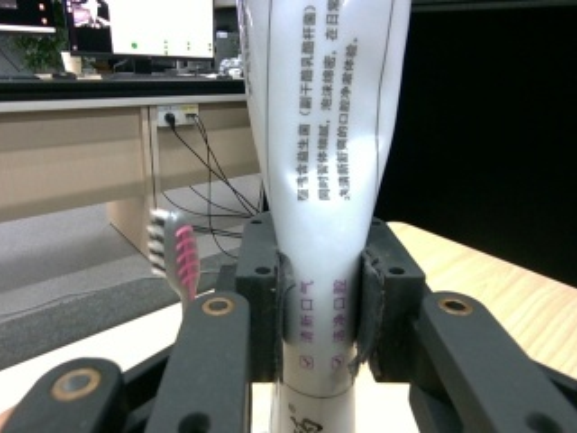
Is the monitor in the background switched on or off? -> Switched on
Which one is farther, camera-wise: the spot at x=78, y=186 or the spot at x=386, y=105? -> spot at x=78, y=186
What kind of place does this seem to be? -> An office or workspace
How far from the camera would you say the spot at x=287, y=255 is, in cm? -> 8.5
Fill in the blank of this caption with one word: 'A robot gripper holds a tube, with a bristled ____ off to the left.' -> Toothbrush
